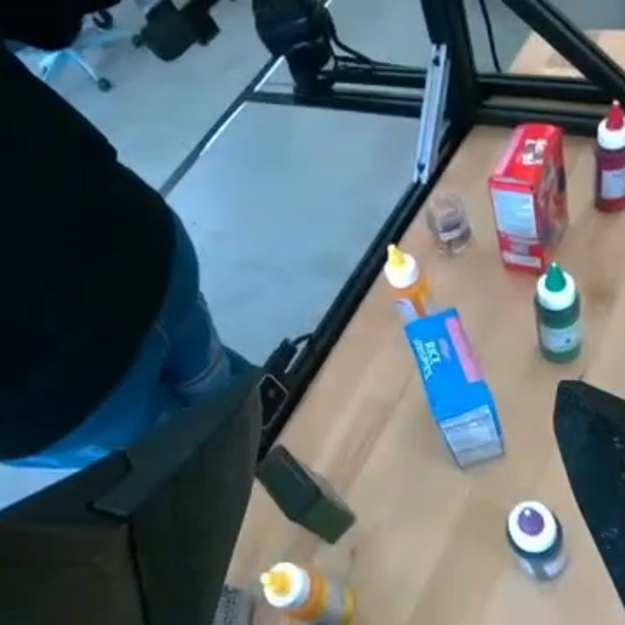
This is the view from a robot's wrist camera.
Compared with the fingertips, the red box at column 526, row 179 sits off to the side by 12.4 cm to the right.
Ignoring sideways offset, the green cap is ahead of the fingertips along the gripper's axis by 30.2 cm.
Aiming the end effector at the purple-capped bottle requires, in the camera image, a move down.
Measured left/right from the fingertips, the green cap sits 13.5 cm to the right.
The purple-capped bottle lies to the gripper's right.
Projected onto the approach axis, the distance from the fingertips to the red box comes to 36.9 cm.
